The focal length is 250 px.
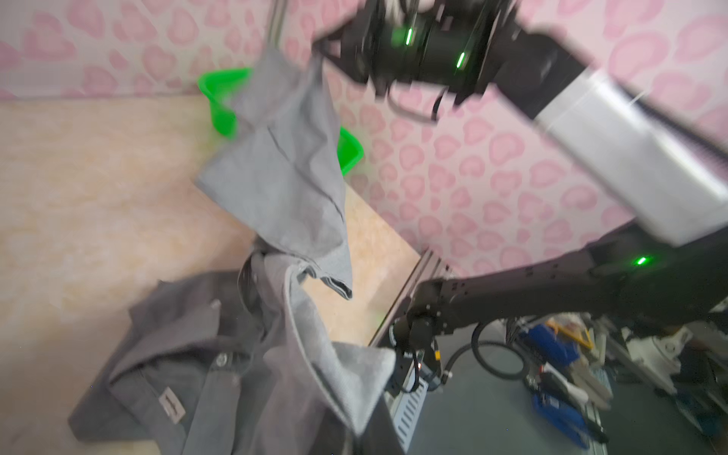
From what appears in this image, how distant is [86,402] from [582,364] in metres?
0.992

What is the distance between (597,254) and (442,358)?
1.133ft

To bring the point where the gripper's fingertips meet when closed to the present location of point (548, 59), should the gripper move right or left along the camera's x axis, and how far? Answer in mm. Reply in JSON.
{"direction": "right", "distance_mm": 162}

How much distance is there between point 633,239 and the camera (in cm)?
27.4

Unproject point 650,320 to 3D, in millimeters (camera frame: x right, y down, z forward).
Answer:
(282, 82, 242)

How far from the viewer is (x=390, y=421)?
0.065 meters

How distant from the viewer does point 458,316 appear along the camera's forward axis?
1.255ft

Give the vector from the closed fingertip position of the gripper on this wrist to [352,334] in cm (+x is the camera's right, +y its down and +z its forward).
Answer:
(-0.3, 13.5, 38.0)

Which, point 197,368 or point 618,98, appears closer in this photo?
point 618,98

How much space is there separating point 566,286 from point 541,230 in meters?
0.373

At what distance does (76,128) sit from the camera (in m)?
0.459

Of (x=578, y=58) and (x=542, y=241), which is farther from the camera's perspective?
(x=542, y=241)

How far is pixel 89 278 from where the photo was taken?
340 millimetres

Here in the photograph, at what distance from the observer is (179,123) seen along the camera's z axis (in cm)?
58.5

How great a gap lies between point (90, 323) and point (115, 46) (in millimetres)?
516

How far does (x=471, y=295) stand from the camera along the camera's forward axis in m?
0.367

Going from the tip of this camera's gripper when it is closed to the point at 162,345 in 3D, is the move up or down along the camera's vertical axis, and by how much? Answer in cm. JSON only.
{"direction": "down", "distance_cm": 8.2}

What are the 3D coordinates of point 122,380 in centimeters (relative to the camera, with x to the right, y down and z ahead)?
(-26.3, 16.2, 28.8)

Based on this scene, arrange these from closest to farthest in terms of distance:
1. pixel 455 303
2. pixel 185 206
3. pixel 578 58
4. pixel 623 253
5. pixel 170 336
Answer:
pixel 578 58 < pixel 623 253 < pixel 170 336 < pixel 455 303 < pixel 185 206

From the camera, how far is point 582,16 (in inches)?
17.78

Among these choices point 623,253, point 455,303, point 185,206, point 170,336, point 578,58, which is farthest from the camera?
point 185,206

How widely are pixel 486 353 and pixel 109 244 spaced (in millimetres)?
761

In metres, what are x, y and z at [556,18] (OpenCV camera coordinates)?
(0.372, -0.360, 0.467)

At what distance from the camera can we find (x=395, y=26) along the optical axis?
0.888 feet

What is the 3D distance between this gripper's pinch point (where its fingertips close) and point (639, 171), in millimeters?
290

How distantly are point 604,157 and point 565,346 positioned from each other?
678mm

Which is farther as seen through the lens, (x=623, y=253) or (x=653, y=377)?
(x=653, y=377)
